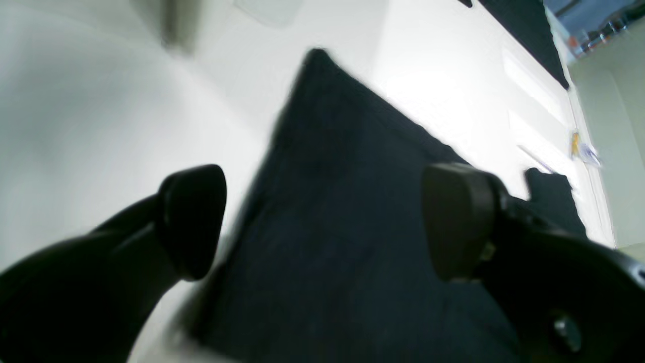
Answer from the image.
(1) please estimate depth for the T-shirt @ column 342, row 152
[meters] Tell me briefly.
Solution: Maybe 0.317 m.
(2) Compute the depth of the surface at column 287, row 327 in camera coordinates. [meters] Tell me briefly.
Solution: Estimated at 0.214 m.
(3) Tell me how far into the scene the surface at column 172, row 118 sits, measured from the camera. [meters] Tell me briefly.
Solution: Approximately 0.226 m.
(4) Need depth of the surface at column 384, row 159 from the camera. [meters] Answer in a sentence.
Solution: Its depth is about 0.349 m.
